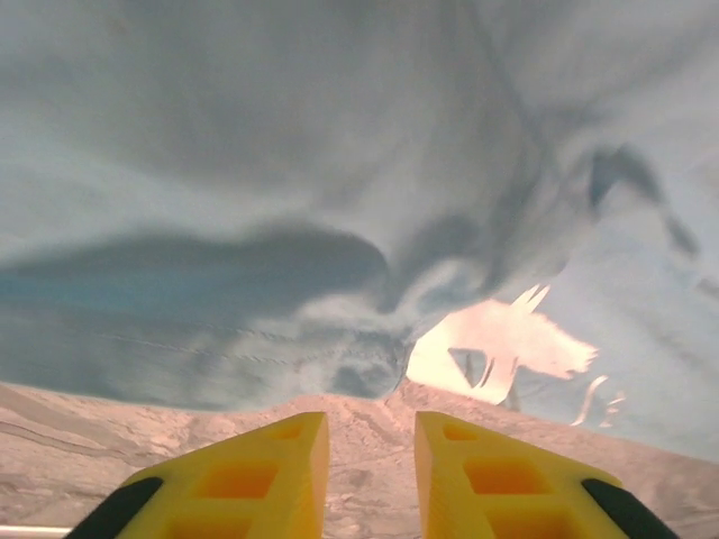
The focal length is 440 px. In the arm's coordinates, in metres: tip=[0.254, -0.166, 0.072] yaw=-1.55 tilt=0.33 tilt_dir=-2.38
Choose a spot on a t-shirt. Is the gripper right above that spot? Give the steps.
T-shirt: at (282, 202)
Where the gripper would land: (327, 262)
Error right in the image ≈ -0.012 m
Error up in the image ≈ 0.022 m
Image right, in the arm's axes = (cos(yaw), sin(yaw)) = (cos(-1.55), sin(-1.55)) = (0.021, -1.000)
Image up, in the arm's axes = (-sin(yaw), cos(yaw)) = (1.000, 0.021)
Move = error right × image right + error up × image up = -0.012 × (0.021, -1.000) + 0.022 × (1.000, 0.021) = (0.022, 0.012) m
Target = tip + move = (0.254, -0.166) + (0.022, 0.012) = (0.276, -0.154) m
Length of the move = √(0.022² + 0.012²) = 0.025 m
Lined up (within 0.02 m)? 0.025 ≥ 0.02, so no
